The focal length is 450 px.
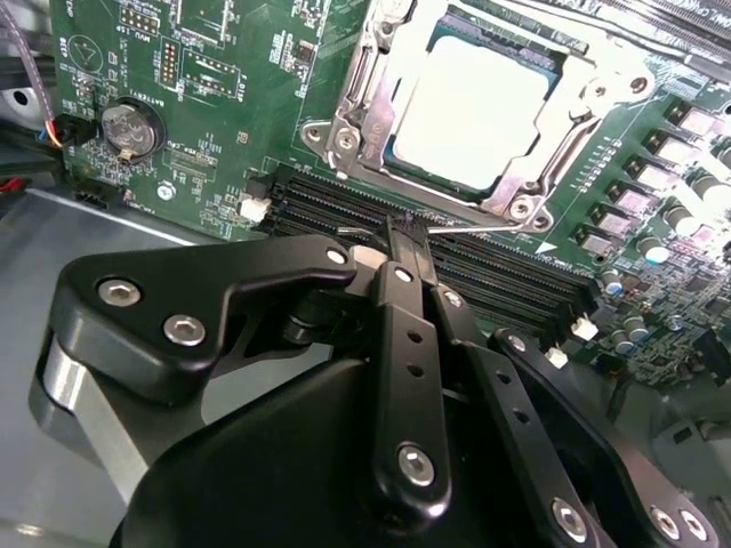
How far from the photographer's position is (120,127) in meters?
0.167

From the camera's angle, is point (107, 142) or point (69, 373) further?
point (107, 142)

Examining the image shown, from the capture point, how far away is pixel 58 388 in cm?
7.4

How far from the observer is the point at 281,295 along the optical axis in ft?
0.332

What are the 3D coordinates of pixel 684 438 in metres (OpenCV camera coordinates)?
(0.133, 0.069, 0.185)

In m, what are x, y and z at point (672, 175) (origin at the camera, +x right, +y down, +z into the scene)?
(0.109, -0.034, 0.159)

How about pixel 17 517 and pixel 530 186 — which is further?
pixel 530 186

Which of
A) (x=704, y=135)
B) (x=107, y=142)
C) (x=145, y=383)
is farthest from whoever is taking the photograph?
(x=107, y=142)

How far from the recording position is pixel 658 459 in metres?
0.191

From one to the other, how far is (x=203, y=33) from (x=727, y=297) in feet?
0.754

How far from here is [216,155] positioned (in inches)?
6.97

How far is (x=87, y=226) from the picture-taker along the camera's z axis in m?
0.185

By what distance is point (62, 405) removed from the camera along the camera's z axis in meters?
0.075

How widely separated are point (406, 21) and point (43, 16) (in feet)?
0.453

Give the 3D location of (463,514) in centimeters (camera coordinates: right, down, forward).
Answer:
(1.5, 3.7, 6.8)

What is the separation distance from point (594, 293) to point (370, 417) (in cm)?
14.5

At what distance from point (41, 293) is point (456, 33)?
0.162m

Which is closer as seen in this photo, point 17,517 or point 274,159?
point 17,517

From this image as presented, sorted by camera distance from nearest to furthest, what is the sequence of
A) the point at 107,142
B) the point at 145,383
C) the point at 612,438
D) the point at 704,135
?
the point at 145,383 → the point at 612,438 → the point at 704,135 → the point at 107,142

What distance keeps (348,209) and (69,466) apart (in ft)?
0.404

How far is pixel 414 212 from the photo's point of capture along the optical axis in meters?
0.182

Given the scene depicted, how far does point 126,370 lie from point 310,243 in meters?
0.056

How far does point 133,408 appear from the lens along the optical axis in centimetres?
6.8
